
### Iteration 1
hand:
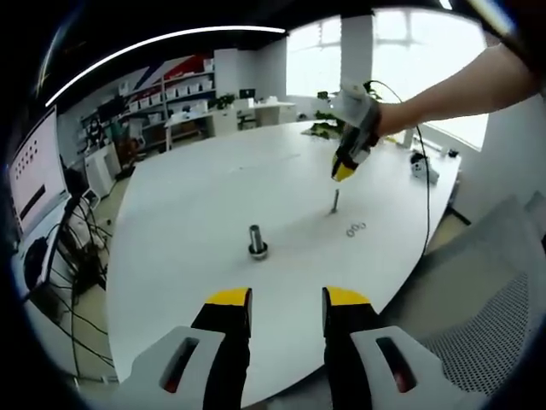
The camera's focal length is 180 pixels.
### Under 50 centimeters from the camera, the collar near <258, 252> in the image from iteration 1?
Yes.


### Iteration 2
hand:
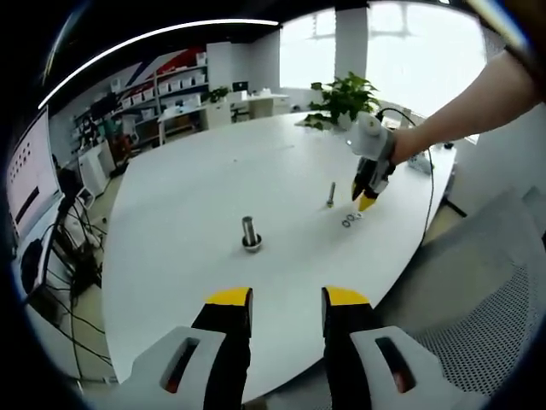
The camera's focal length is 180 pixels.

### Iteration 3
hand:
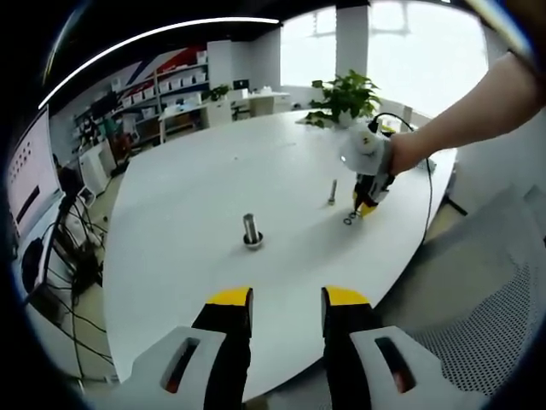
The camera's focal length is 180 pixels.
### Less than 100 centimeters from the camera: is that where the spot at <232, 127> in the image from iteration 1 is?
No.

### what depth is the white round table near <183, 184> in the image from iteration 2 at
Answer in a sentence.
It's about 50.5 centimeters away.

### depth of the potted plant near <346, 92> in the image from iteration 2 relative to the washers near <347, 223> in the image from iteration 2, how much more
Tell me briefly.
Just about 44.6 centimeters.

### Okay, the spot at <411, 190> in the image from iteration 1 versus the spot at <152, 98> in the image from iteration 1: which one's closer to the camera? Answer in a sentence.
The spot at <411, 190> in the image from iteration 1 is closest.

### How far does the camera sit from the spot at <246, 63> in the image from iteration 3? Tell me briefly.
389.3 centimeters from the camera.

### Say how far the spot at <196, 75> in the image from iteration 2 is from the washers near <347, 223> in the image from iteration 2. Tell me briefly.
About 545.7 centimeters, straight-line.

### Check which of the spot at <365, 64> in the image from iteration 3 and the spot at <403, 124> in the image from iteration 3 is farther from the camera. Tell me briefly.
the spot at <365, 64> in the image from iteration 3

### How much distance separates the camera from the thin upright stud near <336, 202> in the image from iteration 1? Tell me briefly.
43.3 centimeters from the camera.

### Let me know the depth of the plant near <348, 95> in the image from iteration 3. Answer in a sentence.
It's roughly 79.1 centimeters from the lens.

